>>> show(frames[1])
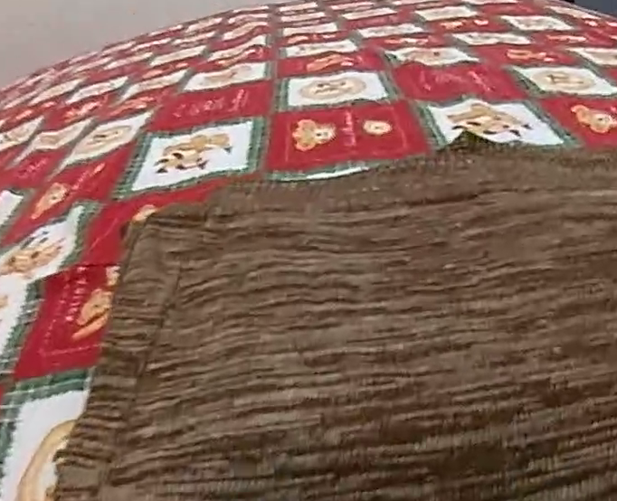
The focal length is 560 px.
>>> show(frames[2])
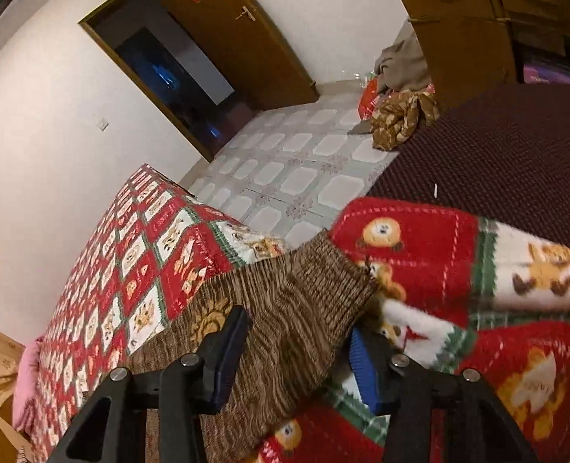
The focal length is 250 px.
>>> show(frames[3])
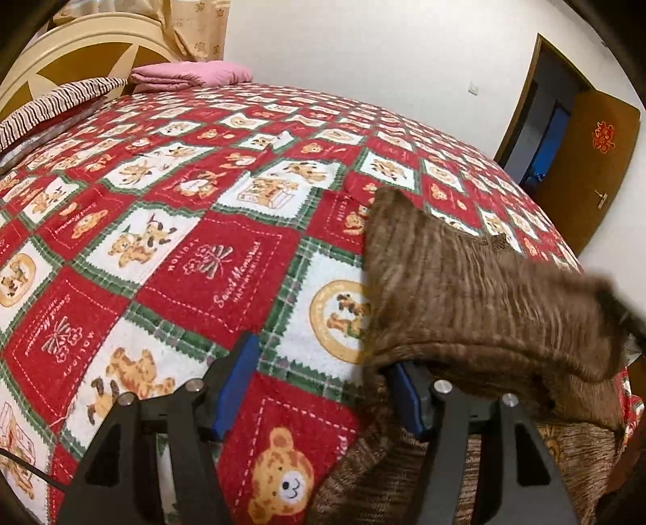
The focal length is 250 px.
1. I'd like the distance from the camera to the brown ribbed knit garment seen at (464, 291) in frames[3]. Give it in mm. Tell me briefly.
Its depth is about 146 mm.
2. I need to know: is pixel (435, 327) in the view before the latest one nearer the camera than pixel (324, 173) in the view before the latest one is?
Yes.
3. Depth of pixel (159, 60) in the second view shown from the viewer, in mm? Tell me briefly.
I'd say 2676 mm.
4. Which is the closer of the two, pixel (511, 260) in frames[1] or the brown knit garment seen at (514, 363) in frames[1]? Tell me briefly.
The nearer one is the brown knit garment seen at (514, 363) in frames[1].
